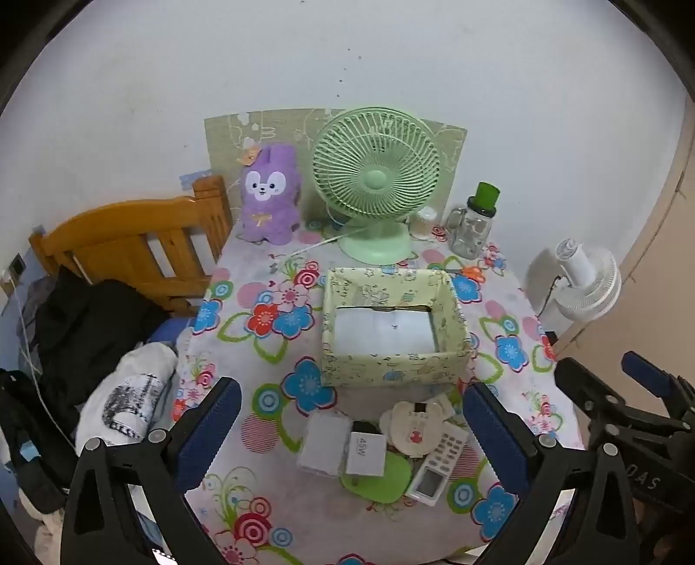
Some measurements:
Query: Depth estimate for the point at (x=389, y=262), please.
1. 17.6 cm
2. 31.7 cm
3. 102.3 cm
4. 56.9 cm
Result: 4.
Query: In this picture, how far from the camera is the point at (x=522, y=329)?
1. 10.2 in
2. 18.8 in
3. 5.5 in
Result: 2.
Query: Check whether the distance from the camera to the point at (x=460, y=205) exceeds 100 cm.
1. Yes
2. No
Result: 2.
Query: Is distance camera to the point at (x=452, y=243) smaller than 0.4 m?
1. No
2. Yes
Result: 1.
